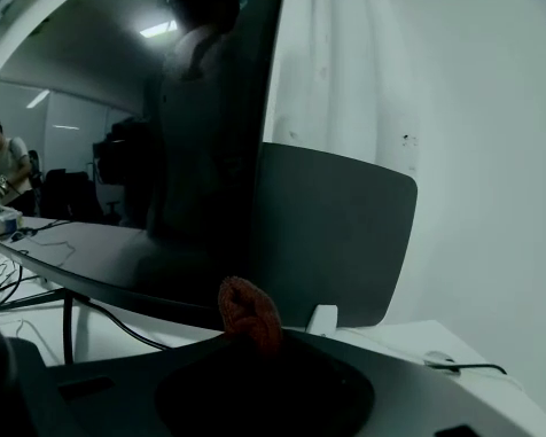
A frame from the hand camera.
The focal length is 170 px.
Prompt: Of the orange-red cloth @ column 249, row 310 and the screen @ column 334, row 235, which sits deeper in the scene?
Response: The screen

Prompt: how far away is pixel column 376, row 348 from the camera in this shot
I need it in mm.
Response: Around 198 millimetres

Prompt: What's the camera depth reading for pixel column 147, row 350 in mm?
Response: Around 166 millimetres

Prompt: Find the depth of pixel column 289, row 140. I need it in mm.
Response: Around 223 millimetres

Prompt: Depth reading at pixel column 397, row 263 in mm?
Response: Around 212 millimetres

